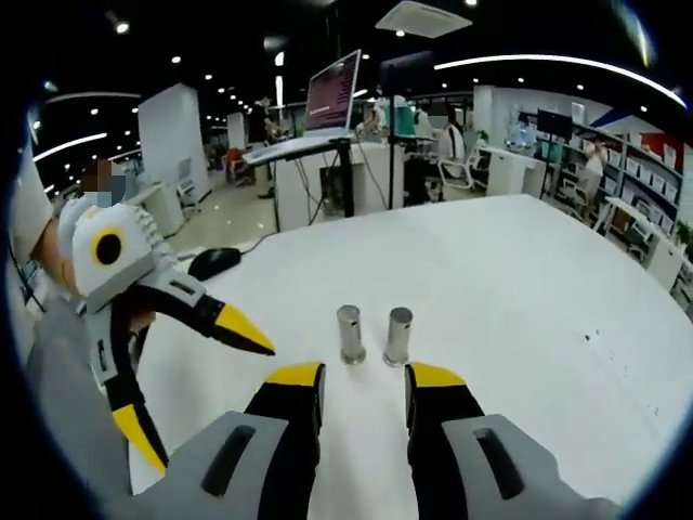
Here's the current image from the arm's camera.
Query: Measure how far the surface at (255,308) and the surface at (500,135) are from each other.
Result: 6.113 metres
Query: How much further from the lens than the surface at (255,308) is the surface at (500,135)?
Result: 3.832 metres
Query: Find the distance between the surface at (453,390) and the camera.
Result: 0.077 metres
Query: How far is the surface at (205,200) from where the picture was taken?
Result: 3.619 metres
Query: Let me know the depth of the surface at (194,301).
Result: 0.134 metres
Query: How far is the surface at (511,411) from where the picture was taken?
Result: 0.144 metres
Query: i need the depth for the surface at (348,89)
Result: 0.437 metres
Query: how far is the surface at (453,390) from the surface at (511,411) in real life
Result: 0.150 metres
